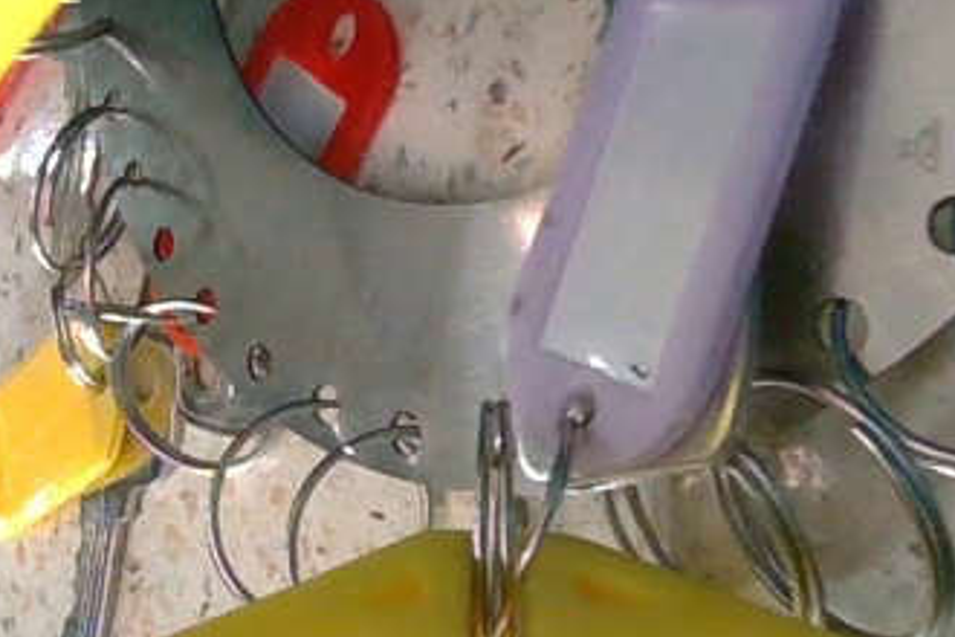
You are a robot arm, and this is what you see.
Operator: If the image is rotated 180 degrees, which side of the silver key at pixel (x=111, y=508) does the pale purple key at pixel (x=664, y=195) end up on: right or left?
Robot: left
Operator: To tow the silver key at pixel (x=111, y=508) over to the pale purple key at pixel (x=664, y=195), which way should the robot drag it, left or right?
Robot: right
Operator: Relative to the silver key at pixel (x=111, y=508), does the pale purple key at pixel (x=664, y=195) belong to the background or the foreground of the shot?
Robot: the foreground
Operator: First claim: the pale purple key at pixel (x=664, y=195) is nearer the camera than the silver key at pixel (x=111, y=508). Second claim: the silver key at pixel (x=111, y=508) is nearer the camera than the pale purple key at pixel (x=664, y=195). Which is false, the second claim or the first claim?
Robot: the second claim
